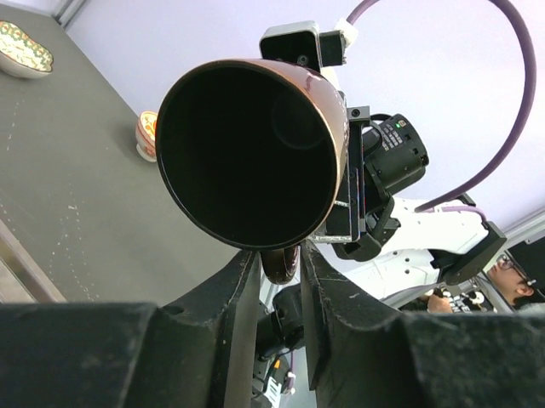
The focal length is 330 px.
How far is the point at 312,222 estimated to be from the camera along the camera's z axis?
116 millimetres

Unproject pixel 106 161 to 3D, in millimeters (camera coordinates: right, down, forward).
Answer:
(-292, -75, 565)

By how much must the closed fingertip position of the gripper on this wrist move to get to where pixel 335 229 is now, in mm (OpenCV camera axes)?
(36, -3, 65)

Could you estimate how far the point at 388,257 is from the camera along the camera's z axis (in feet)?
1.689

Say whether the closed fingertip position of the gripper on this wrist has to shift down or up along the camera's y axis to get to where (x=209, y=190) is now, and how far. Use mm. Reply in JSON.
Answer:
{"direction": "up", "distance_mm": 25}

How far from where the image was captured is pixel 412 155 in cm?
29.1

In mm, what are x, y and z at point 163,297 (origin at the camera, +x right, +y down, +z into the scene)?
(-167, 137, 490)

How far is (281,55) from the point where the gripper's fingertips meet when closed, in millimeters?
159

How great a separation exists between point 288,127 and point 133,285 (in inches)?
15.00

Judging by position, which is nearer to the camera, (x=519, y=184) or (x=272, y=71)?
(x=272, y=71)

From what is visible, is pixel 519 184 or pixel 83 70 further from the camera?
pixel 519 184

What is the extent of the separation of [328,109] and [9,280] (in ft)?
1.272

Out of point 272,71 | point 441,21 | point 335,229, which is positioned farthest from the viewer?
point 441,21

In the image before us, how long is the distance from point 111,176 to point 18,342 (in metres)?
0.583

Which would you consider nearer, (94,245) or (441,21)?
(94,245)

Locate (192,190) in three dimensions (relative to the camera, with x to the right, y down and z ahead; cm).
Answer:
(-3.3, -0.5, 12.8)

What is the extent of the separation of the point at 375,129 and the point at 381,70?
471 mm

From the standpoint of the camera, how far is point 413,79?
0.691m

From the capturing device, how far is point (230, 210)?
13.5cm

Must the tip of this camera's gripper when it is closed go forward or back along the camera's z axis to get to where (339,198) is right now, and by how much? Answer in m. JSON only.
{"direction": "forward", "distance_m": 0.066}

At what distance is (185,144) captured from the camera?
0.125 m

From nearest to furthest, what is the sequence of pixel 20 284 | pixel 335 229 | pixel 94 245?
1. pixel 335 229
2. pixel 20 284
3. pixel 94 245

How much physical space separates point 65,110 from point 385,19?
2.047 feet

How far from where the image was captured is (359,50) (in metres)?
0.689

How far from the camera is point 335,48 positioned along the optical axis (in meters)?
0.239

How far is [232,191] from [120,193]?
0.471m

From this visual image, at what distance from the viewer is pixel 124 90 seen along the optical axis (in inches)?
30.98
